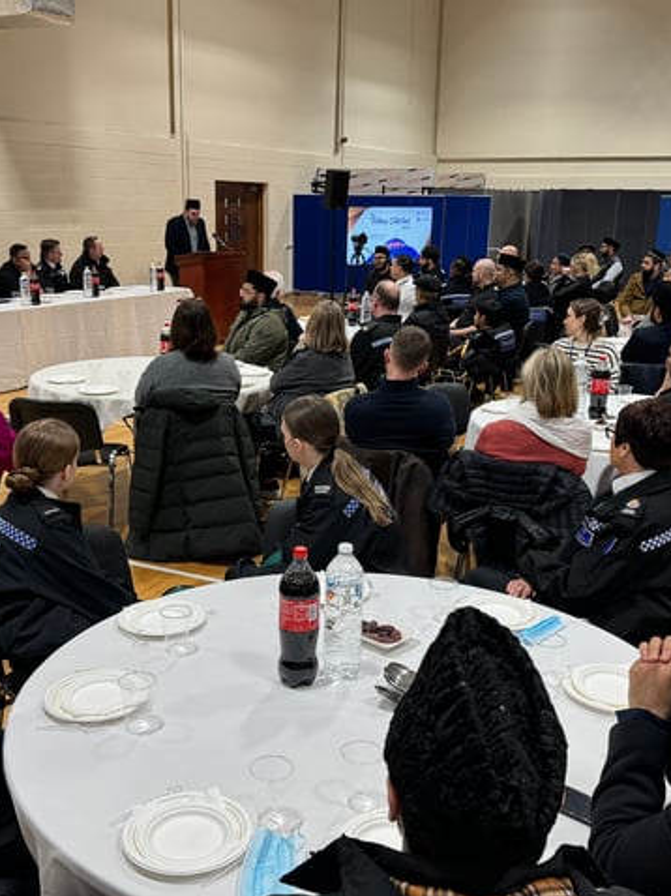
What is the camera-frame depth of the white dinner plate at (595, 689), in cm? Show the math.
Edges: (563, 688), (628, 688)
True span across the line of sight ≈ 14.8 cm
Span in the image = 628 − 563 = 65 px
Focal length ≈ 910 px
Depth = focal length × true span ÷ span in the image = 910 × 14.8 ÷ 65 = 207.2 cm
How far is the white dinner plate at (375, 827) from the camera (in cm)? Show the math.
Edges: (342, 829), (402, 845)
True span across the line of sight ≈ 10.9 cm
Span in the image = √((402 − 342)² + (845 − 829)²) = 62 px
Depth = focal length × true span ÷ span in the image = 910 × 10.9 ÷ 62 = 160.0 cm
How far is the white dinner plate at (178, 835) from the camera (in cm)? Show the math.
Edges: (119, 834), (252, 834)
True span across the line of sight ≈ 23.0 cm
Span in the image = 252 − 119 = 133 px
Depth = focal length × true span ÷ span in the image = 910 × 23.0 ÷ 133 = 157.4 cm
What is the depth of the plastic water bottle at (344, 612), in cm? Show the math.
Edges: (346, 542), (342, 681)
True span across the line of sight ≈ 35.1 cm
Span in the image = √((346 − 342)² + (681 − 542)²) = 139 px
Depth = focal length × true span ÷ span in the image = 910 × 35.1 ÷ 139 = 229.8 cm
